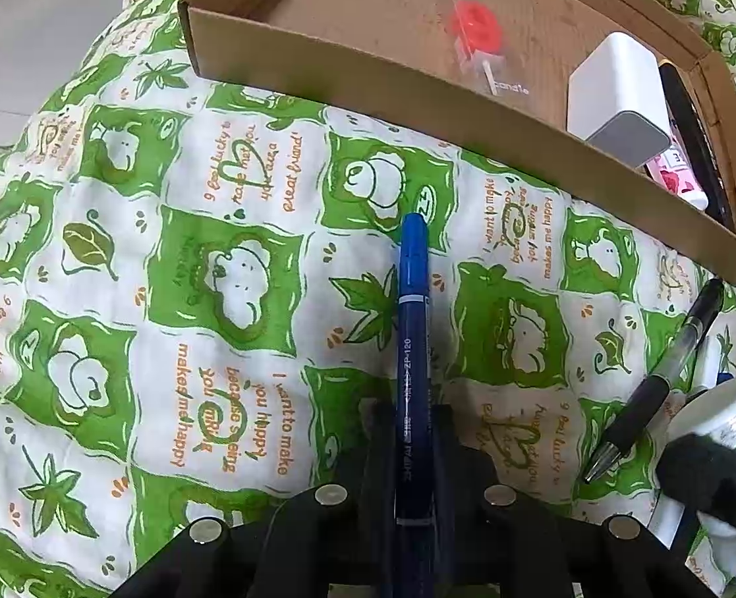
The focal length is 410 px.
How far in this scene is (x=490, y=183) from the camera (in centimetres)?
13.8

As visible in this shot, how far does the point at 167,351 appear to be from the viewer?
96 millimetres

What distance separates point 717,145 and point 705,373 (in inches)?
6.92

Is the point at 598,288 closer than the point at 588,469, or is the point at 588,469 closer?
the point at 588,469

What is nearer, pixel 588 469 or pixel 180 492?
pixel 180 492

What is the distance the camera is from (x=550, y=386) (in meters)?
0.121

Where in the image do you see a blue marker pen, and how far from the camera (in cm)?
(412, 331), 11.2 cm

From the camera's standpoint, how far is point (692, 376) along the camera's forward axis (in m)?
0.139

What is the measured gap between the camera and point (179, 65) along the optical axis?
0.132 meters

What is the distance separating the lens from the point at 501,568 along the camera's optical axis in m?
0.061

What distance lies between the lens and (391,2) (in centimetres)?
16.2

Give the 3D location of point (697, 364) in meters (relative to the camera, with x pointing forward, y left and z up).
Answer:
(0.139, -0.152, -0.030)

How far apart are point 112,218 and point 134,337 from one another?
39 mm

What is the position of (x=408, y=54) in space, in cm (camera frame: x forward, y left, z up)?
(15.2, -1.5, 10.7)

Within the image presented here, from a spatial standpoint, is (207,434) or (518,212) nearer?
(207,434)

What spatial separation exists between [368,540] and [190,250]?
0.088m

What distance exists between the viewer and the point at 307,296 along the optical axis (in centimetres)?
11.2

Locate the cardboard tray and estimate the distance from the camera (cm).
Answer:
(346, 60), 11.0 cm

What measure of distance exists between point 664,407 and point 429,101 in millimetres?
152
